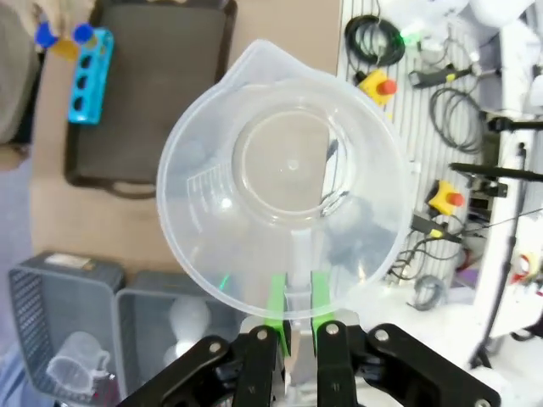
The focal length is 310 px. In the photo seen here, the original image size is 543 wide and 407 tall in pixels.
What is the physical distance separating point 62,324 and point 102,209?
0.946 feet

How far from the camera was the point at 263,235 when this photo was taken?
17.9cm

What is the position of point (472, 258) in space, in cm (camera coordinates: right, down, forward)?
(87.9, 22.1, 115.8)

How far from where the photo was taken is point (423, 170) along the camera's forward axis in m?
0.816

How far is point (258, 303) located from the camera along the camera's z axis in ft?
0.395

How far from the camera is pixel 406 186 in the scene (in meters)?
0.102

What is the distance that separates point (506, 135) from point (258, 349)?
1025 millimetres

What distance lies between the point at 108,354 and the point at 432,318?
676 mm

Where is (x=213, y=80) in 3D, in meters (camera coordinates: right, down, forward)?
(-0.112, -0.236, 0.531)

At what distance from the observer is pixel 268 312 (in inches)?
4.52

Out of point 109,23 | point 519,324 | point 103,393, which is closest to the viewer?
point 109,23

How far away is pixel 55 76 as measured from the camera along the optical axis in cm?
45.9

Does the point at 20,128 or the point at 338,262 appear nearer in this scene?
the point at 338,262

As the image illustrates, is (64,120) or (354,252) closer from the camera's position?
(354,252)

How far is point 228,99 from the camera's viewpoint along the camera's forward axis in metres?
0.113

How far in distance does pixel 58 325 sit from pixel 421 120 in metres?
1.062

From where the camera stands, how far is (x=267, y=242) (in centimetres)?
17.4

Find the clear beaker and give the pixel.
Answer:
(255, 127)
